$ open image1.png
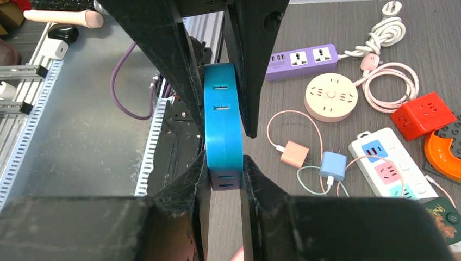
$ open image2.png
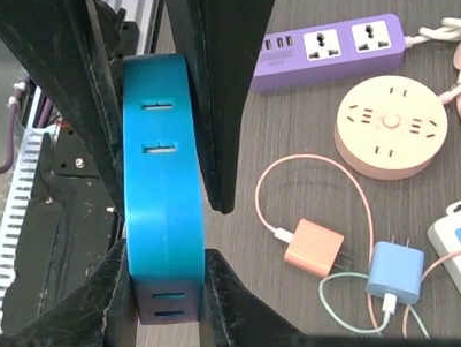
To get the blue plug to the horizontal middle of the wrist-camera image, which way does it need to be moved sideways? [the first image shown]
Left.
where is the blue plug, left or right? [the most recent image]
Right.
